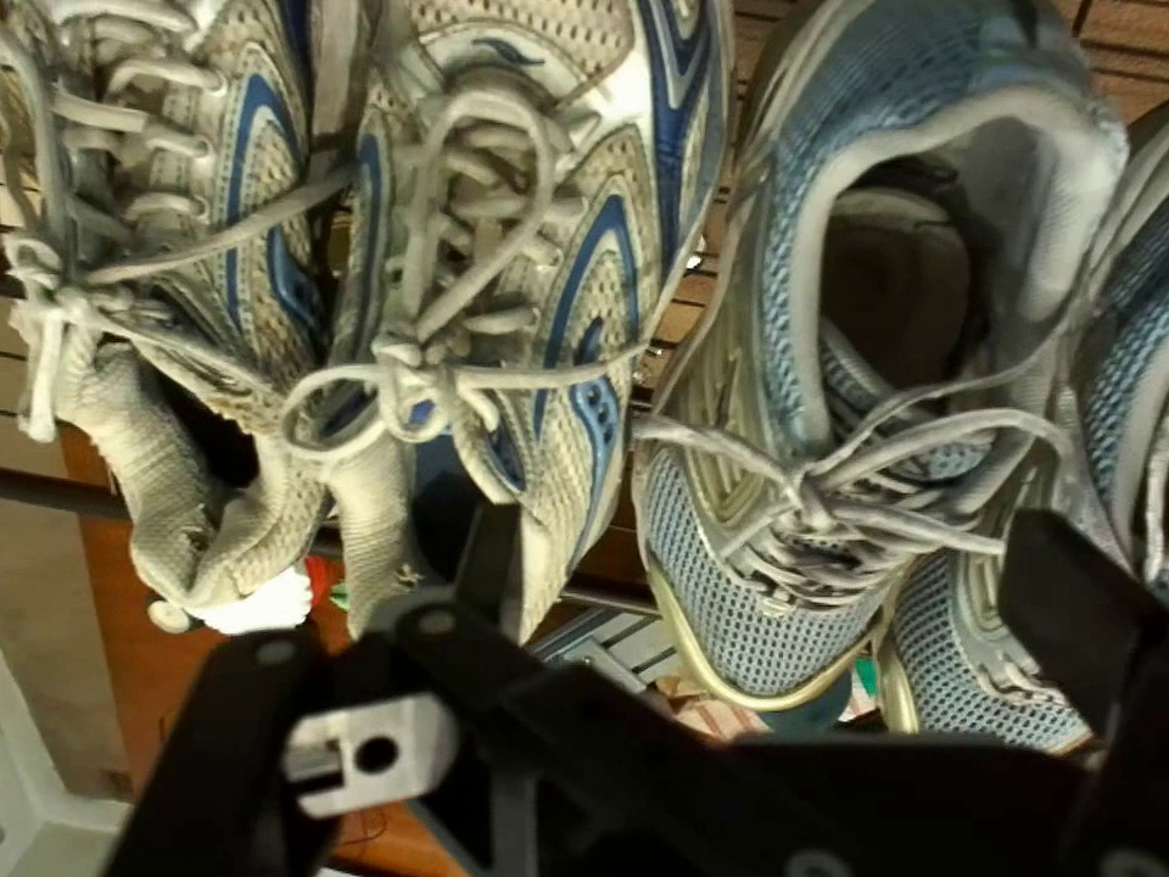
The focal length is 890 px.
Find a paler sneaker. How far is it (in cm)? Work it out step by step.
Position in the image: (548, 101)
Opposite edges: (350, 270), (646, 341)
Apparent size = √((646 − 350)² + (341 − 270)²) = 304 px
Actual size ≈ 8.6 cm
Depth = focal length × actual size ÷ apparent size = 890 × 8.6 ÷ 304 = 25.2 cm
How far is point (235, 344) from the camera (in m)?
0.248
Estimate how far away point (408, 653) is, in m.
0.109
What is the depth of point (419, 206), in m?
0.238
